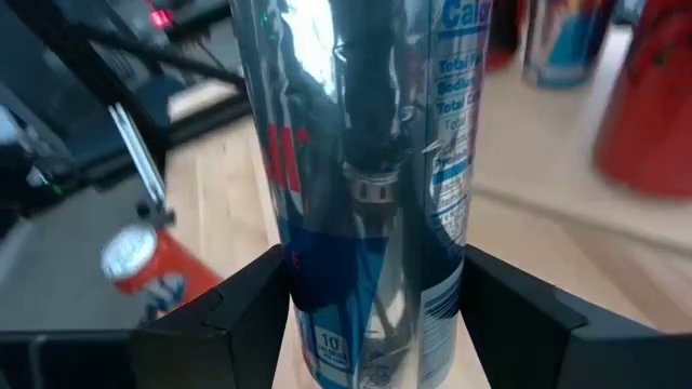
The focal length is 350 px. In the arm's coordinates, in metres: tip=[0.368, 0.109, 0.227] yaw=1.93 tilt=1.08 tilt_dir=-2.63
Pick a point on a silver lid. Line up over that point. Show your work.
Silver lid: pixel (128, 250)
Where the gripper would land: (379, 256)
Gap right in the image: about -0.252 m
Gap up in the image: about 0.113 m
Image right, in the arm's axes = (cos(yaw), sin(yaw)) = (cos(1.93), sin(1.93)) = (-0.352, 0.936)
Image up, in the arm's axes = (-sin(yaw), cos(yaw)) = (-0.936, -0.352)
Move = gap right * image right + gap up * image up = -0.252 * (-0.352, 0.936) + 0.113 * (-0.936, -0.352) = (-0.017, -0.276) m
Target = tip + move = (0.368, 0.109) + (-0.017, -0.276) = (0.351, -0.167) m
Length of the move = sqrt((-0.017)^2 + (-0.276)^2) = 0.277 m
Lined up before moving (within 0.02 m)? 0.277 >= 0.02, so no
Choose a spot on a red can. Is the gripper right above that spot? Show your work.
Red can: pixel (149, 266)
Where the gripper would land: (379, 256)
Gap right in the image: about -0.228 m
Gap up in the image: about 0.096 m (measured in the arm's xy plane; from this camera angle, the point appears below the landing spot)
Image right, in the arm's axes = (cos(yaw), sin(yaw)) = (cos(1.93), sin(1.93)) = (-0.352, 0.936)
Image up, in the arm's axes = (-sin(yaw), cos(yaw)) = (-0.936, -0.352)
Move = gap right * image right + gap up * image up = -0.228 * (-0.352, 0.936) + 0.096 * (-0.936, -0.352) = (-0.010, -0.247) m
Target = tip + move = (0.368, 0.109) + (-0.010, -0.247) = (0.358, -0.138) m
Length of the move = sqrt((-0.010)^2 + (-0.247)^2) = 0.247 m
Lined up (within 0.02 m)? 0.247 >= 0.02, so no
